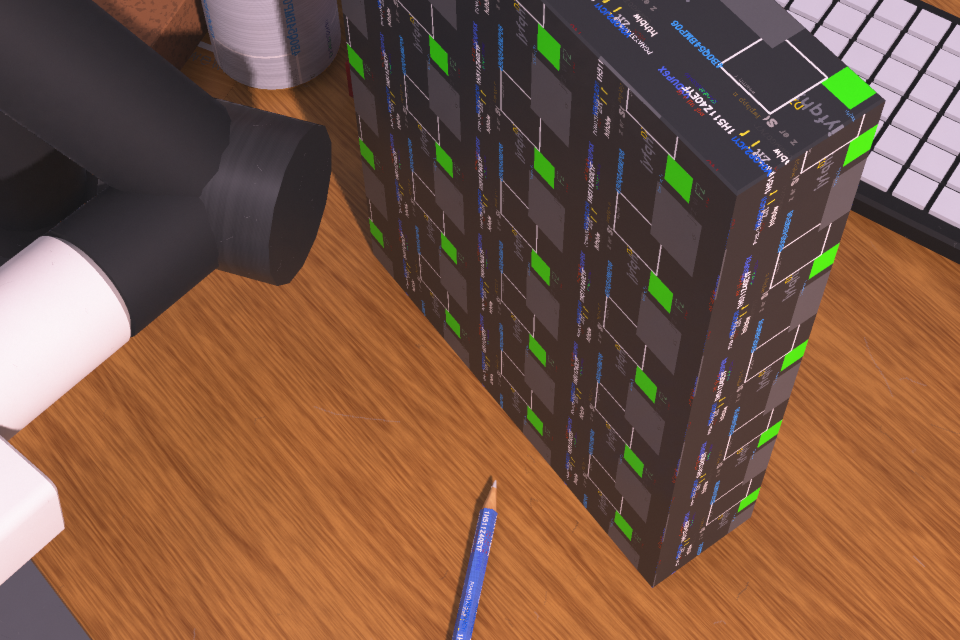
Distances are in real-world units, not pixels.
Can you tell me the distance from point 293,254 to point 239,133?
0.06 m

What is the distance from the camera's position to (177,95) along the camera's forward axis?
23.50 inches

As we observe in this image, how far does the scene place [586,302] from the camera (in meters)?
0.56

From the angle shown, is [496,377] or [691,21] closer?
[691,21]

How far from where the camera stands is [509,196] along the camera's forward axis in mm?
567

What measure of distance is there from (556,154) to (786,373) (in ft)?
0.41

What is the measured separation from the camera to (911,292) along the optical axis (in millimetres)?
742

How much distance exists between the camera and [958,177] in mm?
755

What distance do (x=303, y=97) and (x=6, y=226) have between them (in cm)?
16.7

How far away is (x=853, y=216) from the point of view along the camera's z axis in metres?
0.77

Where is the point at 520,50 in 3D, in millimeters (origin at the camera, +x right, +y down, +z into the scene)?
(13, -83, 493)

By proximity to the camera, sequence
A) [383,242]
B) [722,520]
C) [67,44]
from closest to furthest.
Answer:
1. [67,44]
2. [722,520]
3. [383,242]

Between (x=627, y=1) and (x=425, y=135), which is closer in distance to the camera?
(x=627, y=1)

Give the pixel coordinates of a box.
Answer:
[616,229]

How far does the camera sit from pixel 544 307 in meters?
0.60

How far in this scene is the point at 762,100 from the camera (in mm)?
442

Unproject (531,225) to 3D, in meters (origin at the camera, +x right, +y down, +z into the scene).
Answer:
(0.018, -0.033, 0.564)

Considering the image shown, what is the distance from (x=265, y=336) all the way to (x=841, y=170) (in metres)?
0.34
